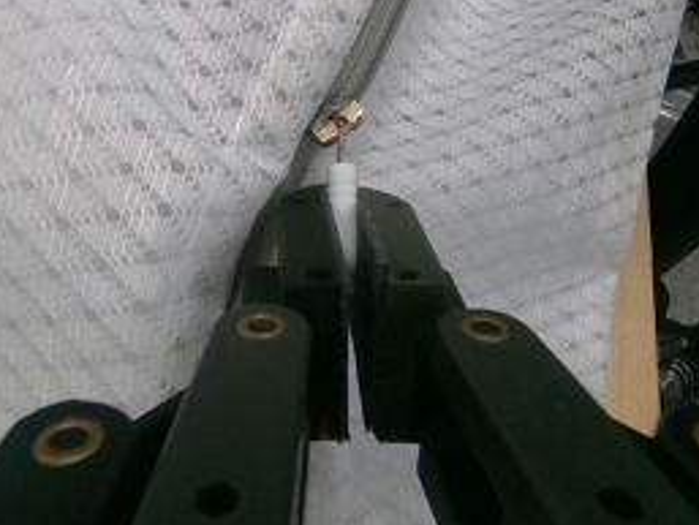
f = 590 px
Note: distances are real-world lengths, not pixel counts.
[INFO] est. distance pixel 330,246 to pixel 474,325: 3 cm
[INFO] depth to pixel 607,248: 17 cm
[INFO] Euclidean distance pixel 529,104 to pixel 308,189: 8 cm
